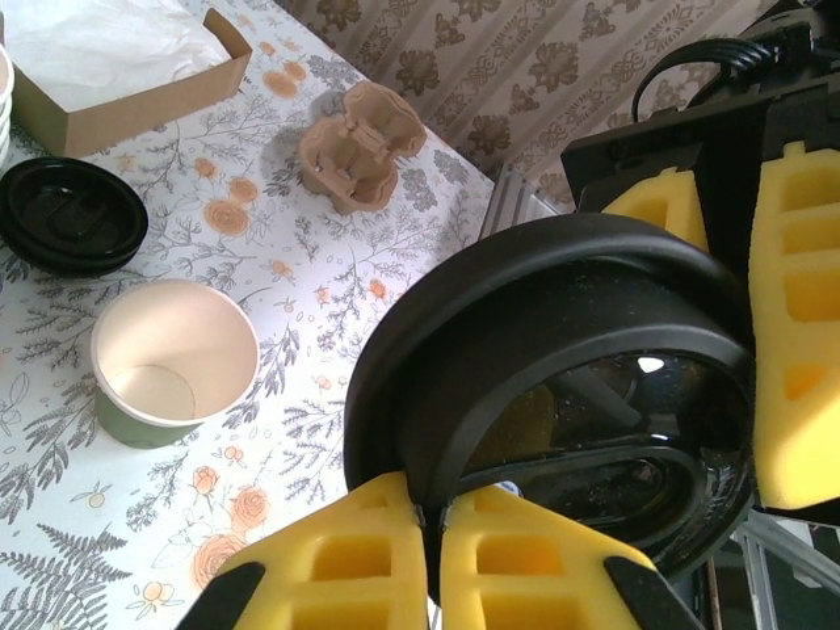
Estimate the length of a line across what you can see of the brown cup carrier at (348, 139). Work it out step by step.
True span: about 9.8 cm
Edges: (320, 119), (397, 173)
Span in pixels = sqrt((397 - 320)^2 + (173 - 119)^2) = 94 px
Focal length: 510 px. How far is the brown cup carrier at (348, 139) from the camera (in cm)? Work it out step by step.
Depth = focal length * true span / span in pixels = 510 * 9.8 / 94 = 53.2 cm
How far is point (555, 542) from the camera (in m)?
0.067
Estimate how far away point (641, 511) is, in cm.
10.4
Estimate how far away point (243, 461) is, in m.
0.385
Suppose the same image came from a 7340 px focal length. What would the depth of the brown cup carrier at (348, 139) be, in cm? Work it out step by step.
Depth = focal length * true span / span in pixels = 7340 * 9.8 / 94 = 765.2 cm
